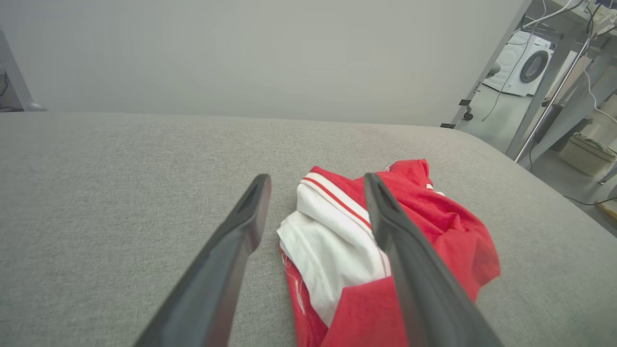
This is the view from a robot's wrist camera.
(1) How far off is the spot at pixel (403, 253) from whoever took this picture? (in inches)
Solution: 2.7 in
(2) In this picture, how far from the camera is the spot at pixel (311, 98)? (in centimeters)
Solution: 64.9 cm
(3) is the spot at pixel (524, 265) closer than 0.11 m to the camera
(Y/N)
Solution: N
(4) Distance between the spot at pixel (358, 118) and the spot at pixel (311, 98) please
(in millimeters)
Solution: 168 mm
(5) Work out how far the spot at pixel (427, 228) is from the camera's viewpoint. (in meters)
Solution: 0.198 m
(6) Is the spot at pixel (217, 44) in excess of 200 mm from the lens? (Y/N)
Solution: Y
